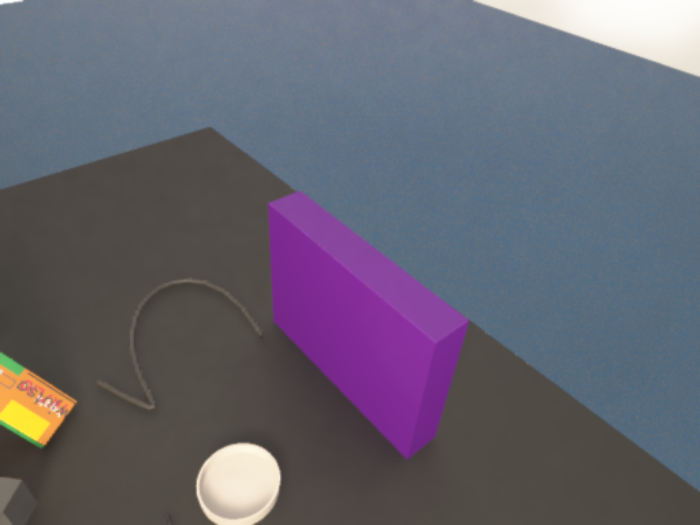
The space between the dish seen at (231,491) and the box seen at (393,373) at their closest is 11 cm.
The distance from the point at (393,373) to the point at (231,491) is 19 cm.
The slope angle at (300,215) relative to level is 0 deg.
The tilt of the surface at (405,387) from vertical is 0 deg.
